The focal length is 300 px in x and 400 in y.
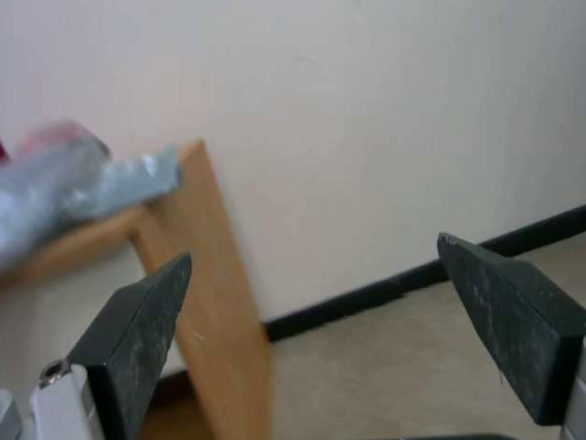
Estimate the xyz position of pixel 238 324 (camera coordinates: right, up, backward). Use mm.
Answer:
(-98, -143, -556)

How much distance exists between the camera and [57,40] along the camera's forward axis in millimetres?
589

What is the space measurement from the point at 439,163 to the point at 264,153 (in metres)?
0.40

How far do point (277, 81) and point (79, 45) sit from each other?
39.3 cm

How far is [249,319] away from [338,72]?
42.3 centimetres

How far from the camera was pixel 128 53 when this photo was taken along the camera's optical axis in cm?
60.0

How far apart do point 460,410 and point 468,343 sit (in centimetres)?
13.4

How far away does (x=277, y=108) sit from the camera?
25.30 inches

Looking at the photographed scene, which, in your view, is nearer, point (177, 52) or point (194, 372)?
point (194, 372)

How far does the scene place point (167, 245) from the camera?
37.7 centimetres

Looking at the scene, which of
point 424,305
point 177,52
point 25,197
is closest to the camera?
point 25,197

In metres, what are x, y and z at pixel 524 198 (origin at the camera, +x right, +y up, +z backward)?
(0.559, 0.040, -0.725)

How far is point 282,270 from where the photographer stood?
0.76m

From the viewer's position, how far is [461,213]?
0.73 metres

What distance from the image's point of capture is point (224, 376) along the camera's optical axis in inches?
17.61

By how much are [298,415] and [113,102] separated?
629mm

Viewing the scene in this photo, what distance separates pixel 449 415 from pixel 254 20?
67.3 cm

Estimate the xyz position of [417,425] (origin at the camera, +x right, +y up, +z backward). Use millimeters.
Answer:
(234, -289, -565)

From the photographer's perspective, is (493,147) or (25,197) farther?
(493,147)

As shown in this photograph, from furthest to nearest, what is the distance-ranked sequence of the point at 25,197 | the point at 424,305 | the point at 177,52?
the point at 424,305
the point at 177,52
the point at 25,197

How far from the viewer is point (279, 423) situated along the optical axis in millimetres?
652

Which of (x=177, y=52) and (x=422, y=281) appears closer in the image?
(x=177, y=52)

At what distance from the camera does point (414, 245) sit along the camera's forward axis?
75.2cm
